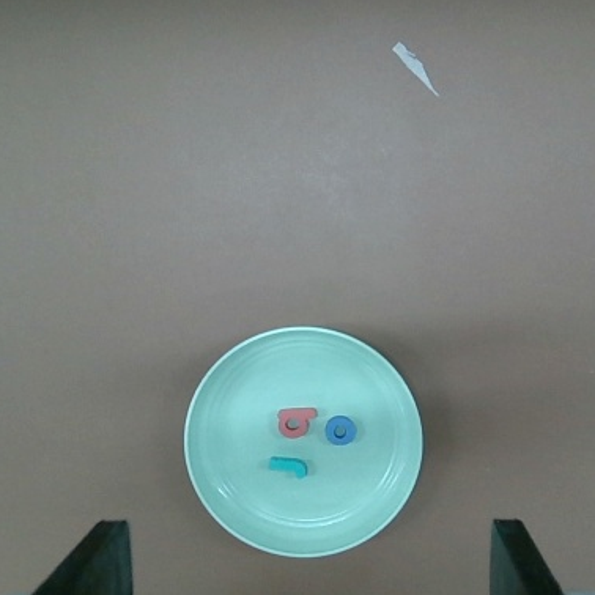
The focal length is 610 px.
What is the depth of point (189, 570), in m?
0.544
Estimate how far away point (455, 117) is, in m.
0.507
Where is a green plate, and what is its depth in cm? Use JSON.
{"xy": [323, 512], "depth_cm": 53.0}
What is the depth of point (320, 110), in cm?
50.6
